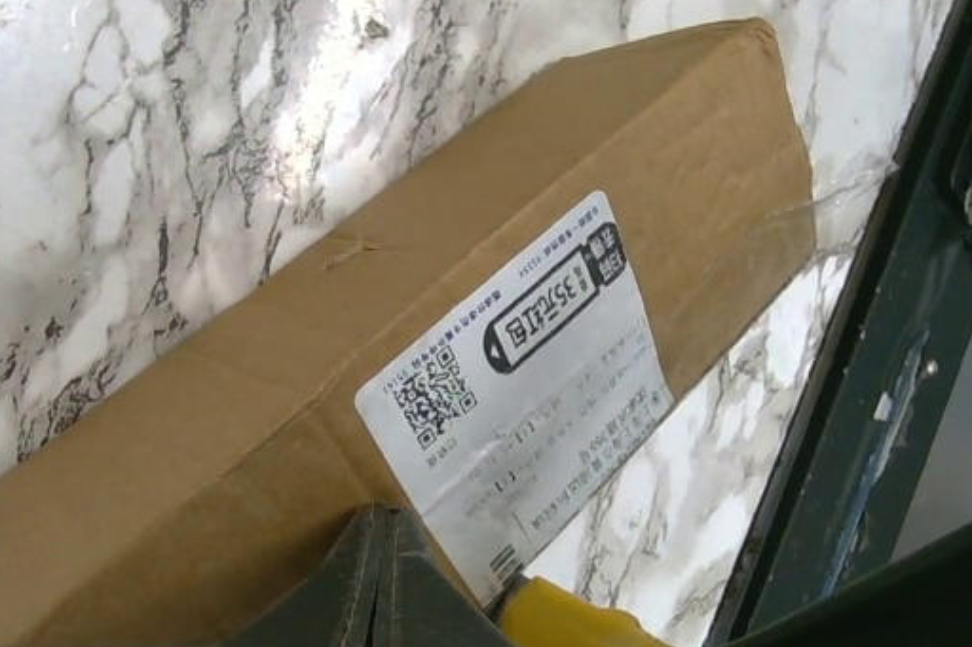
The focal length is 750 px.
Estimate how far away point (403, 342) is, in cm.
13.8
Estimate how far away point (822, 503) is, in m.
0.402
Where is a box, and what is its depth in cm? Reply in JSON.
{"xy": [205, 488], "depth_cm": 12.1}
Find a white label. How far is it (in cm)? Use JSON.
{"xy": [504, 416], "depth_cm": 15.7}
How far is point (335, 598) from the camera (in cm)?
9.6
